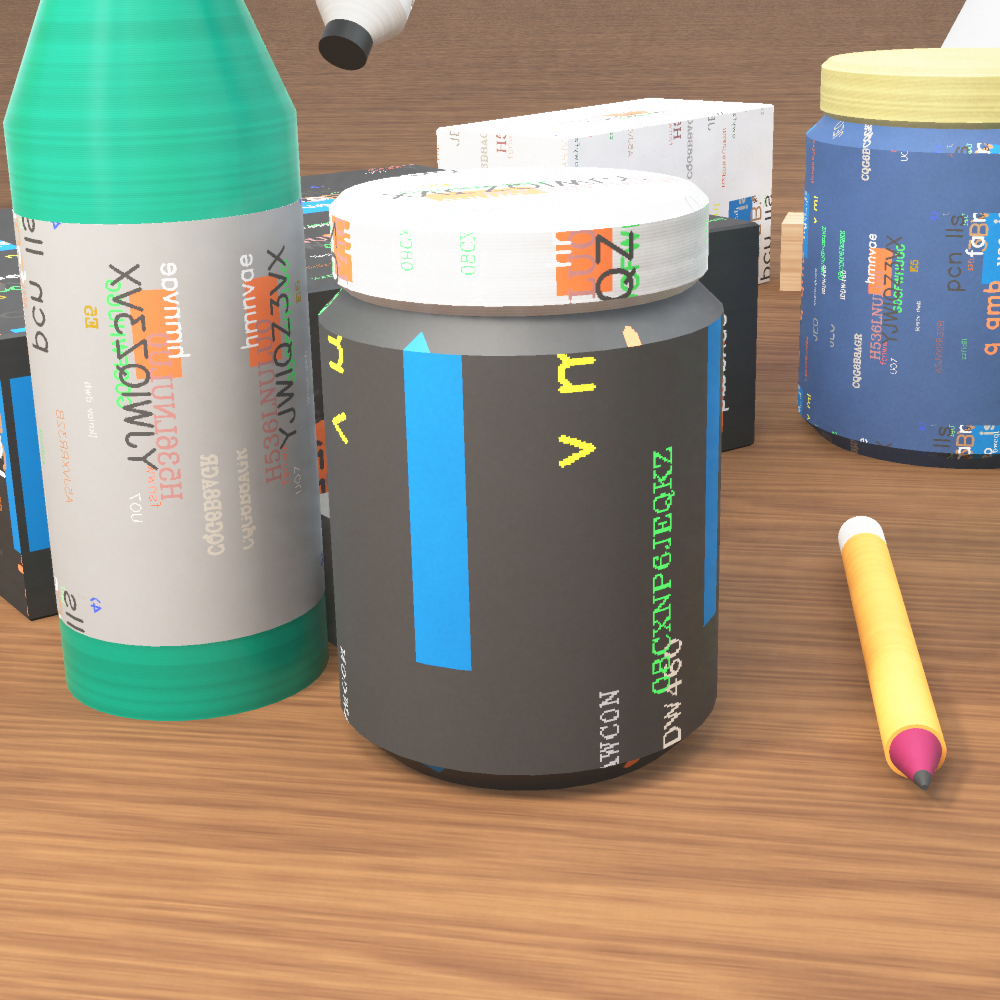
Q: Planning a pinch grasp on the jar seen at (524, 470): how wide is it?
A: approximately 6.6 centimeters
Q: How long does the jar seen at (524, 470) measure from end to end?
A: approximately 10.9 centimeters
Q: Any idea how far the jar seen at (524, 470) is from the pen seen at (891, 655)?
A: approximately 9.0 centimeters
